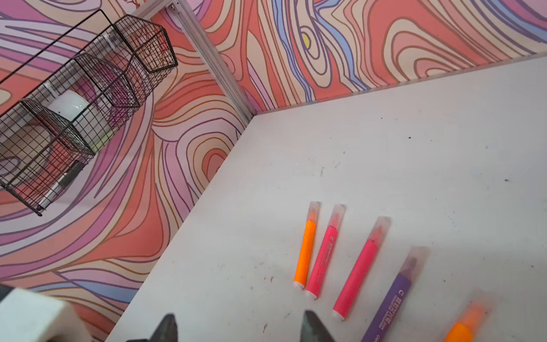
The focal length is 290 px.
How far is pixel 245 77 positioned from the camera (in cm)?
81.5

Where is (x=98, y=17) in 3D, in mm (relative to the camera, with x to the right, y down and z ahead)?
(-377, -309, 570)

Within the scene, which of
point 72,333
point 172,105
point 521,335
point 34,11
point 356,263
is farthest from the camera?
point 172,105

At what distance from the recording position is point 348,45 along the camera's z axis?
624 millimetres

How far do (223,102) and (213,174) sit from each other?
19.9 centimetres

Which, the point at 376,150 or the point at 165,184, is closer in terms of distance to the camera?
the point at 376,150

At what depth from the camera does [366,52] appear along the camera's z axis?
0.619 metres

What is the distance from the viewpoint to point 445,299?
1.067 feet

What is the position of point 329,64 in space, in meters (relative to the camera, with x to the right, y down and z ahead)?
(0.122, -0.226, 0.673)

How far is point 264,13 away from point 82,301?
2.299 ft

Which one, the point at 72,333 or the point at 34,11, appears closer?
the point at 72,333

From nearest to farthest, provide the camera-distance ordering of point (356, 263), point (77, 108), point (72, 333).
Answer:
point (72, 333) < point (356, 263) < point (77, 108)

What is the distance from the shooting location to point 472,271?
331 mm

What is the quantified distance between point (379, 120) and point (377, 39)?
0.155 metres

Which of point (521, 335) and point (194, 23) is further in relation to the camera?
point (194, 23)

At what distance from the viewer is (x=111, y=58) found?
1.874 ft

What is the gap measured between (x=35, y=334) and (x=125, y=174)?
60.8 cm

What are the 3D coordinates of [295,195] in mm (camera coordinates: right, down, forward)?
(36, 41, 536)

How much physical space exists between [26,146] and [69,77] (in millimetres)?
144

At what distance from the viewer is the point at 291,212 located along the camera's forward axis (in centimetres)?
51.4

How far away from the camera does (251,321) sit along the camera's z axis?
1.340 ft

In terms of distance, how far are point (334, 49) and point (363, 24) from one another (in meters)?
0.076

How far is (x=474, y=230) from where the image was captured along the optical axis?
1.171 feet
